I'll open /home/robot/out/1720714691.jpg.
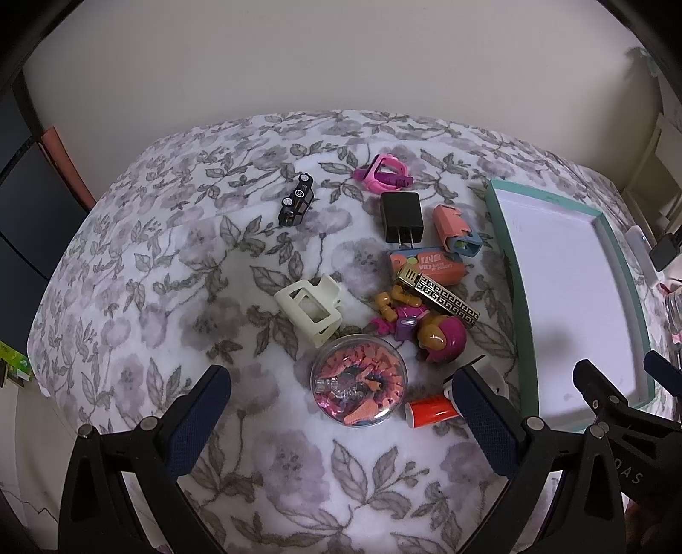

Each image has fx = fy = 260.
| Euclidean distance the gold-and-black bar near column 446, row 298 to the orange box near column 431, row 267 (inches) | 1.5 |
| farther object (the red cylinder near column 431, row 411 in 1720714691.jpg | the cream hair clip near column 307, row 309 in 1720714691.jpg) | cream hair clip |
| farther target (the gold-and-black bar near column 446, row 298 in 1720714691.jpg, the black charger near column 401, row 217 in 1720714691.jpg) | black charger |
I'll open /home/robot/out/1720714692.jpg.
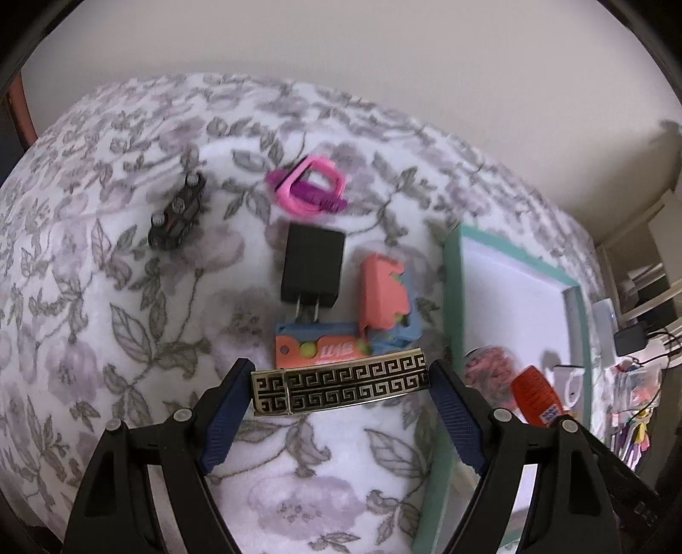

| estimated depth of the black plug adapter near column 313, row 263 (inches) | 6.8 |
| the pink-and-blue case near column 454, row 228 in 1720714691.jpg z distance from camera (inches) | 8.9 |
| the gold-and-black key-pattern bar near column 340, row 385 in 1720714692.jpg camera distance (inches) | 4.2 |
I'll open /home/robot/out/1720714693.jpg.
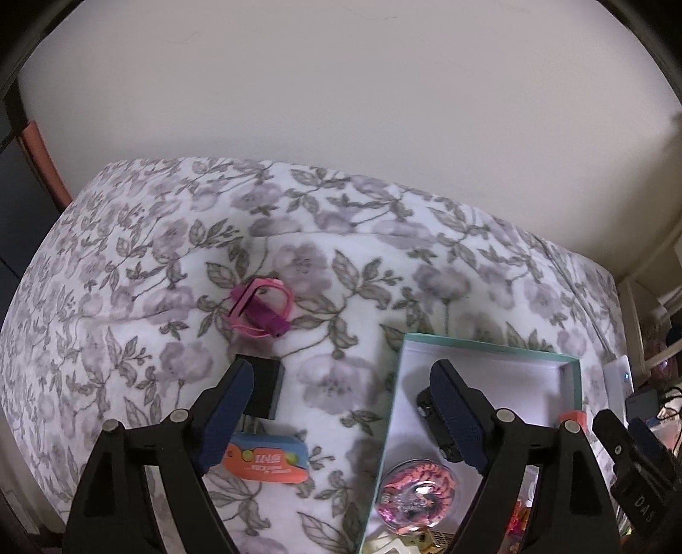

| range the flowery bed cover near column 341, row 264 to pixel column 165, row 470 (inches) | 10.3 |
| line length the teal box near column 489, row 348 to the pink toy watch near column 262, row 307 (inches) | 8.9 |
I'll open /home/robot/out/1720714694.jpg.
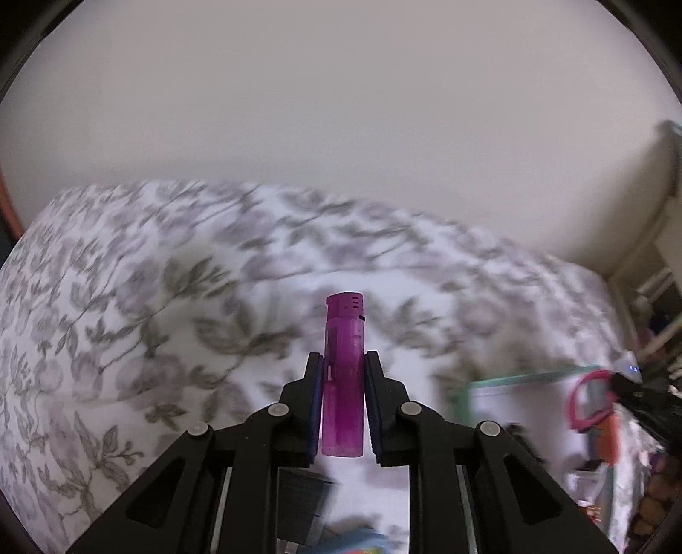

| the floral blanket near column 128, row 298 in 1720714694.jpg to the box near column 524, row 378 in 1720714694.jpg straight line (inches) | 15.7 |
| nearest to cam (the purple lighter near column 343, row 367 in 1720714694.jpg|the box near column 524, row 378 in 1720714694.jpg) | purple lighter |
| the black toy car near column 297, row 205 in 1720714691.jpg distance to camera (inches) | 10.8 |
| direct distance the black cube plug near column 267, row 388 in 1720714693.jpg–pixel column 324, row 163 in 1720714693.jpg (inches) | 13.4 |
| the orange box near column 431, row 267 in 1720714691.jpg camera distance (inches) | 9.0 |
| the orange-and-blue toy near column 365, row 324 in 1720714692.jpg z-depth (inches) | 6.2 |
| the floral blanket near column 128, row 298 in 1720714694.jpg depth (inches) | 8.2 |
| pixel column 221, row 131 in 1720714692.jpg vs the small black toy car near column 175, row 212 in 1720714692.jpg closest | small black toy car near column 175, row 212 in 1720714692.jpg |
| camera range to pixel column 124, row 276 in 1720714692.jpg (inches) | 6.4 |
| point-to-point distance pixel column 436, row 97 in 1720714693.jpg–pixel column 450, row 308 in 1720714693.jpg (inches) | 10.6 |
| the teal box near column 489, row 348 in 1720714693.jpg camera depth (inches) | 8.8 |
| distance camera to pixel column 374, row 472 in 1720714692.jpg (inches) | 6.0 |
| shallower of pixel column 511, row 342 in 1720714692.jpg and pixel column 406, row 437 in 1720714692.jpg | pixel column 406, row 437 in 1720714692.jpg |
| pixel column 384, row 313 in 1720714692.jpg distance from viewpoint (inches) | 6.2 |
